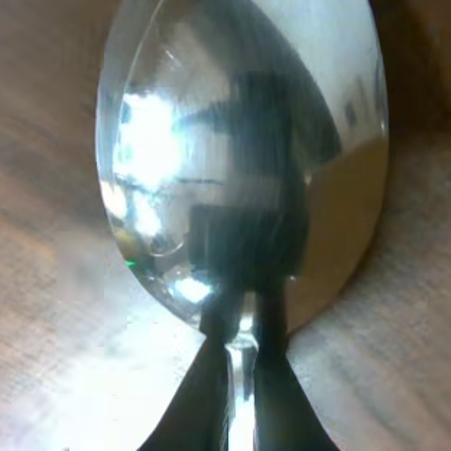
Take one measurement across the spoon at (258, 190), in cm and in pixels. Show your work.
Actual size ≈ 4.6 cm
Edge pixels: (103, 190), (382, 190)
Size in pixels = 382 − 103 = 279 px
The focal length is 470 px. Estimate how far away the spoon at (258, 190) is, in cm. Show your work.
Distance from the camera = focal length × actual size / size in pixels = 470 × 4.6 / 279 = 7.7 cm
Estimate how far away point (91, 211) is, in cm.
8.5
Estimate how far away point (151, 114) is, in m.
0.072
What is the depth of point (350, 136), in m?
0.073
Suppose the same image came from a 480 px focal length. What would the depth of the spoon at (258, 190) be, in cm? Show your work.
Distance from the camera = focal length × actual size / size in pixels = 480 × 4.6 / 279 = 7.9 cm
